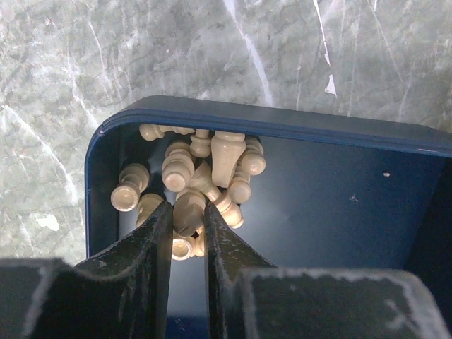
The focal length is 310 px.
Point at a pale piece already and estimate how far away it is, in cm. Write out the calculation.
Pixel: (133, 178)
Opposite edges: (119, 182), (140, 192)
Apparent size = sqrt((140 - 119)^2 + (192 - 182)^2) = 23 px
Physical size ≈ 1.1 cm
Distance = focal length * physical size / apparent size = 310 * 1.1 / 23 = 14.8 cm
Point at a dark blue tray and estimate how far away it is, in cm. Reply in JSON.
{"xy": [335, 215], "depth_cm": 18.3}
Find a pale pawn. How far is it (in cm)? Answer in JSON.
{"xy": [152, 132], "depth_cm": 15.4}
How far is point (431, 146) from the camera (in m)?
0.11
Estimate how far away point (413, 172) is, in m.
0.17
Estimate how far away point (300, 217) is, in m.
0.18
